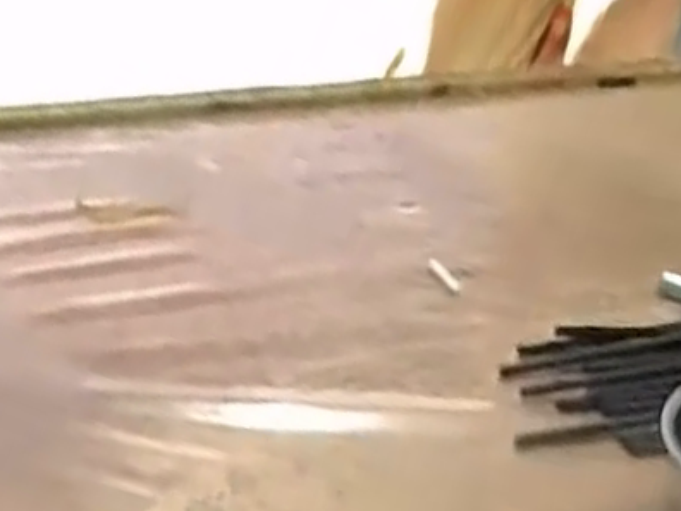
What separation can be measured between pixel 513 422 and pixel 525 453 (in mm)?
30

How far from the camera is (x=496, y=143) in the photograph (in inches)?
44.79

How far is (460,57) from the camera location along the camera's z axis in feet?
7.916

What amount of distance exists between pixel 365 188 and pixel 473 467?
0.373 meters

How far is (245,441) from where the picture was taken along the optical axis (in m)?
0.736

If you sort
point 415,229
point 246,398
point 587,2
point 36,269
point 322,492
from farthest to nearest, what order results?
point 587,2 > point 415,229 > point 36,269 > point 246,398 > point 322,492

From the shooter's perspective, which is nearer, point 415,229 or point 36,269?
point 36,269

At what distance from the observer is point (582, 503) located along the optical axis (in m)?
0.693

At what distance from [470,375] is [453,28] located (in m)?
1.735

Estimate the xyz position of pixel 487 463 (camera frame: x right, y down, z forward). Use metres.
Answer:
(0.094, 0.134, 0.726)

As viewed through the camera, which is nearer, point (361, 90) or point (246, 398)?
point (246, 398)

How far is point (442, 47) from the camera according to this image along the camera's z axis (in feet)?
7.958

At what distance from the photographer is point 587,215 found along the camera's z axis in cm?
105.0

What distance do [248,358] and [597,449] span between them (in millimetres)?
243

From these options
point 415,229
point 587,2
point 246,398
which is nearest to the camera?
point 246,398

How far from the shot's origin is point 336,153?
3.536 feet

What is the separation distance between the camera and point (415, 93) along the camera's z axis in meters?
1.196

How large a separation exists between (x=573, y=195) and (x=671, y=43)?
1.129 meters

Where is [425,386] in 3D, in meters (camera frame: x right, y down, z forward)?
(0.059, 0.091, 0.790)

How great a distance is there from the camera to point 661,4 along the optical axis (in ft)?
6.881

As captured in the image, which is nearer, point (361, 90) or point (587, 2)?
point (361, 90)

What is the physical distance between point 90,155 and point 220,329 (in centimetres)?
25.1

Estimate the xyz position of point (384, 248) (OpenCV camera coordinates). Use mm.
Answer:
(37, -6, 954)
